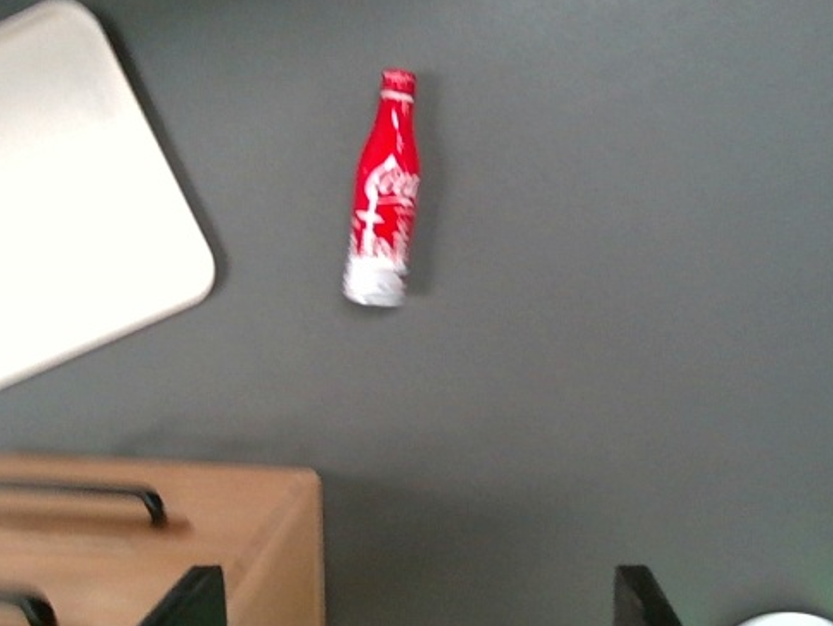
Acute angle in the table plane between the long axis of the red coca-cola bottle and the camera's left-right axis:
83°
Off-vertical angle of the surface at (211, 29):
90°
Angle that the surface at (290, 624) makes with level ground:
86°
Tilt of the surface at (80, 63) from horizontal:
1°
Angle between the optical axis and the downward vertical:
11°
